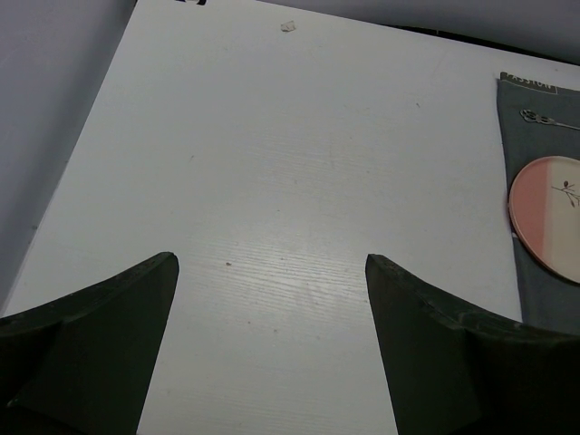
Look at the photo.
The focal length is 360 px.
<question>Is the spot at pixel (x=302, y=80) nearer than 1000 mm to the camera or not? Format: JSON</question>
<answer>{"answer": true}</answer>
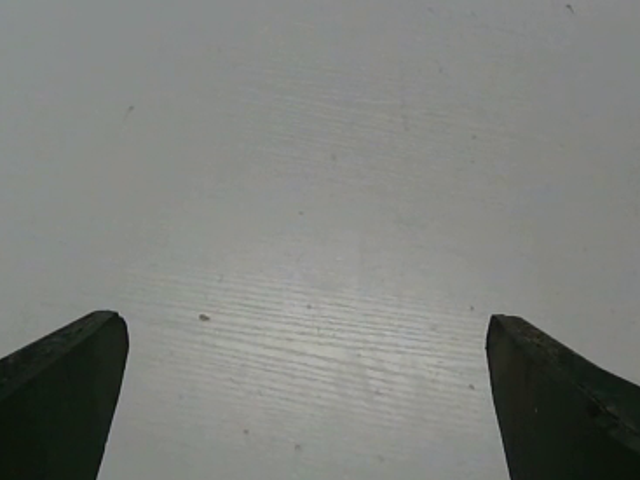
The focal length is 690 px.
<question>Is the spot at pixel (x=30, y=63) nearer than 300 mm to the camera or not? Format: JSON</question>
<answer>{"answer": false}</answer>
